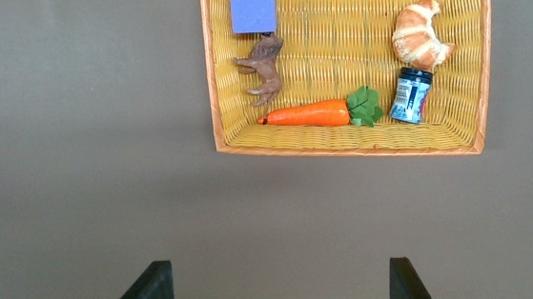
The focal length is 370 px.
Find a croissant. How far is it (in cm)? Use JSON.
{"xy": [416, 43], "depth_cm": 52.1}
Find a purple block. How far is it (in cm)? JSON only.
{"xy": [253, 2], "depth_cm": 49.7}
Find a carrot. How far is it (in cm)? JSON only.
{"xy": [358, 109], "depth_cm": 55.4}
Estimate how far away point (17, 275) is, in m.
0.663
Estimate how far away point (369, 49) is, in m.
0.569
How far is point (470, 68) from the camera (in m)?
0.535
